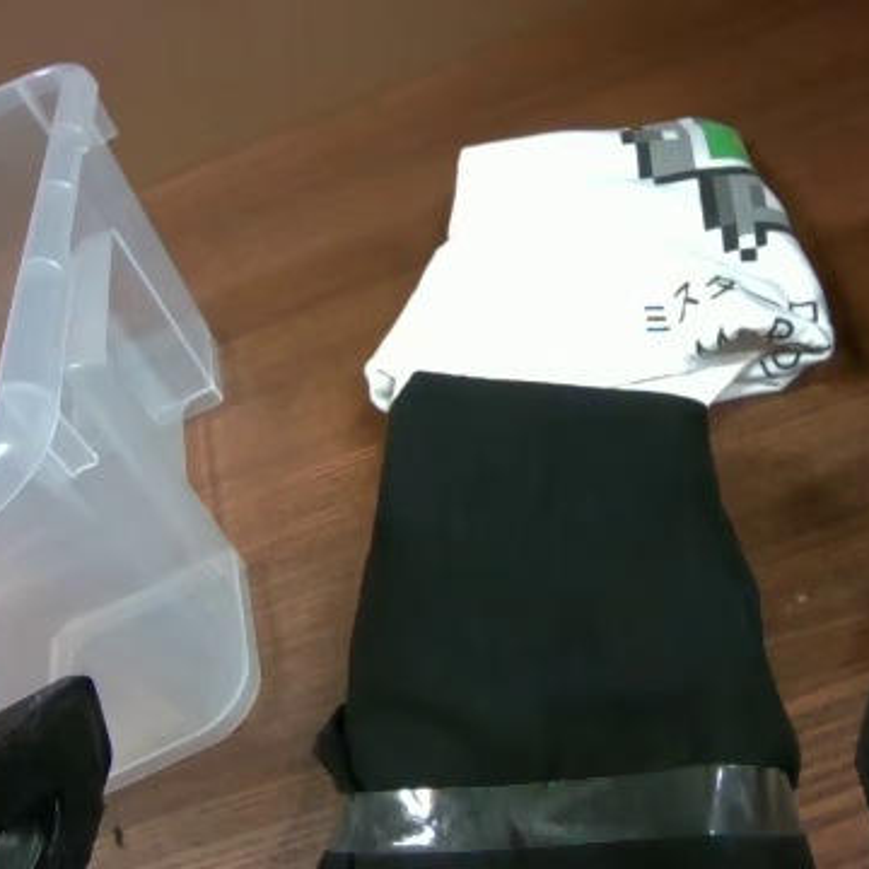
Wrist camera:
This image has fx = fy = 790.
is the black garment located at 561,655 thinner than 7.6 inches across
(1) No
(2) Yes
2
